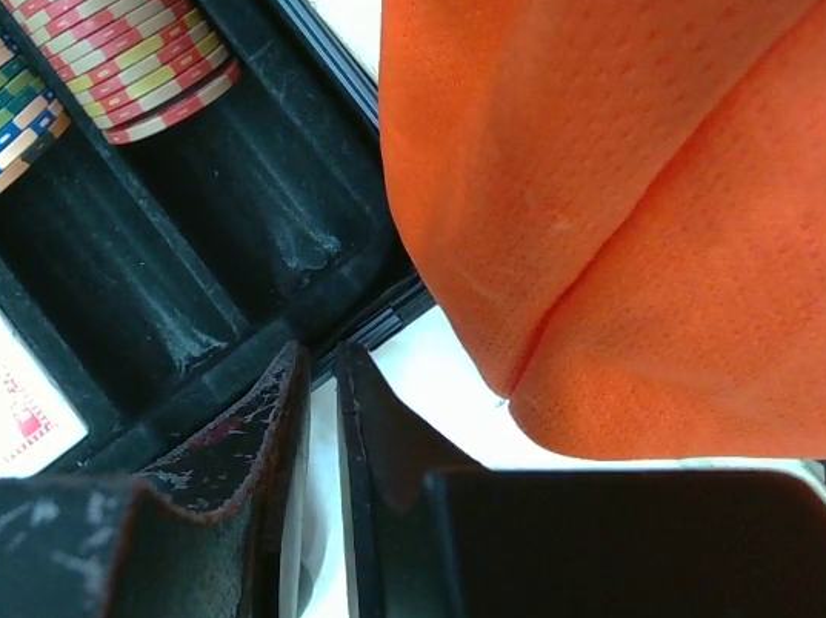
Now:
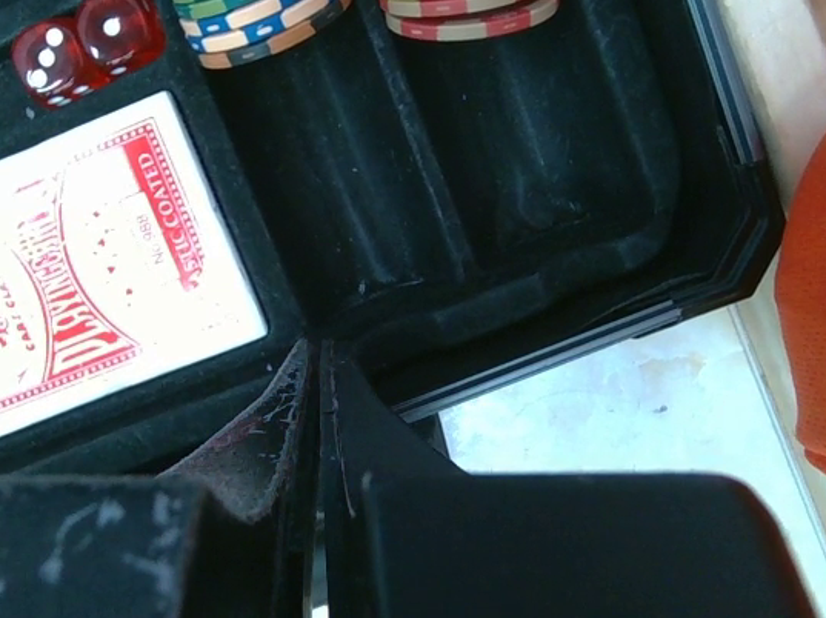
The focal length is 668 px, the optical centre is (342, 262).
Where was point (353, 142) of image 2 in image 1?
[130, 240]
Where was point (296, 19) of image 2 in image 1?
[8, 159]
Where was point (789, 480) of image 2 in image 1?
hidden
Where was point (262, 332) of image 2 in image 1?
[84, 432]
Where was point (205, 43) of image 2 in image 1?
out of view
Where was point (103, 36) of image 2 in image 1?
out of view
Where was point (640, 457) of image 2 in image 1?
[497, 452]
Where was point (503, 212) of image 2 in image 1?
[280, 263]
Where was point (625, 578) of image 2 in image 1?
on the gripper
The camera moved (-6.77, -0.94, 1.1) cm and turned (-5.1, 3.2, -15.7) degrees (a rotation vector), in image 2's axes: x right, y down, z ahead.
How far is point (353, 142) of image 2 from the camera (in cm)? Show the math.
Match in image 1: (130, 240)
Lens distortion: small
Corrected for the turn = (130, 240) rotated by (5.1, -3.2, 15.7) degrees = (109, 116)
Parallax in x = 109 - 353 = -244 px
Pixels from centre = 109 - 342 = -233 px
Depth = (focal length × move right - pixels from centre × move ahead) / parallax = (668 × (-6.77) - (-233) × 1.1) / (-244) = (-4522.36 - (-256.3)) / (-244) = -4266.06 / (-244) = 17.5 cm
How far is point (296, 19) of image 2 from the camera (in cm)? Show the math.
Match in image 1: (8, 159)
Lens distortion: small
Corrected for the turn = (8, 159) rotated by (5.1, -3.2, 15.7) degrees = (3, -3)
Parallax in x = 3 - 296 = -293 px
Pixels from centre = 3 - 342 = -339 px
Depth = (focal length × move right - pixels from centre × move ahead) / parallax = (668 × (-6.77) - (-339) × 1.1) / (-293) = (-4522.36 - (-372.9)) / (-293) = -4149.46 / (-293) = 14.2 cm
